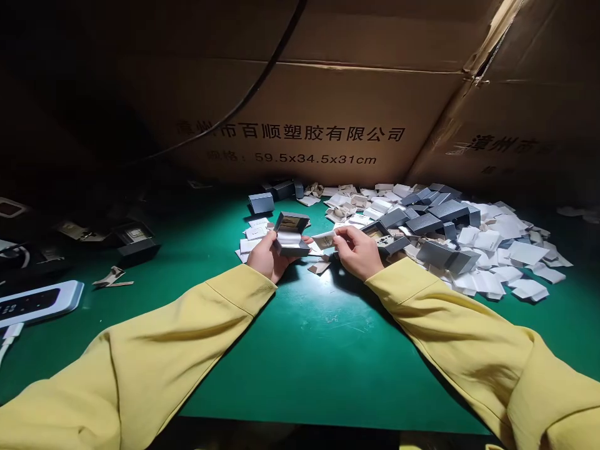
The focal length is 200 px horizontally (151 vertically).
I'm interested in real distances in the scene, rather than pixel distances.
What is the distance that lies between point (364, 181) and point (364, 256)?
337 mm

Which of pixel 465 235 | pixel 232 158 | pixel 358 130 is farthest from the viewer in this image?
pixel 232 158

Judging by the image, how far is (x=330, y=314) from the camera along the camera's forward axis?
0.289 m

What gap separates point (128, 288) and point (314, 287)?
0.296m

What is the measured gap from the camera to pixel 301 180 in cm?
51.7

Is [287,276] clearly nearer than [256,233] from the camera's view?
Yes

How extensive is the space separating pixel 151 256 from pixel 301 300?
0.946 feet

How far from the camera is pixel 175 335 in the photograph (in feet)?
0.725

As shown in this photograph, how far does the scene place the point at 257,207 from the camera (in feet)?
1.401

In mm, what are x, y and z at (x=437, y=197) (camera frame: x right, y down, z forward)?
(286, -76, 394)

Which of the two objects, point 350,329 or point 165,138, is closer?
point 350,329

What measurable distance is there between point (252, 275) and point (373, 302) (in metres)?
0.194

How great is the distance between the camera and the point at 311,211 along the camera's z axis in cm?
47.1

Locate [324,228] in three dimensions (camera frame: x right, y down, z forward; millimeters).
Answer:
(53, 9, 426)

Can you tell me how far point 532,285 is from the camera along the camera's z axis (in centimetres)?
30.2

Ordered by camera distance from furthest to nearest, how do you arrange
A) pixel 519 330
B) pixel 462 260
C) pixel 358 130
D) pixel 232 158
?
pixel 232 158 → pixel 358 130 → pixel 462 260 → pixel 519 330

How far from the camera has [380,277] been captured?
0.277 meters

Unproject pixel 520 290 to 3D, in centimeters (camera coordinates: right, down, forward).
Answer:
(36.0, 14.2, 29.7)

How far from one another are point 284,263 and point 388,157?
39.7cm

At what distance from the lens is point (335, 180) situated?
1.725 feet

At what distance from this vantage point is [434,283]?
0.260 m

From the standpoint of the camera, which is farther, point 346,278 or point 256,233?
point 256,233

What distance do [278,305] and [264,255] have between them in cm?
10.7
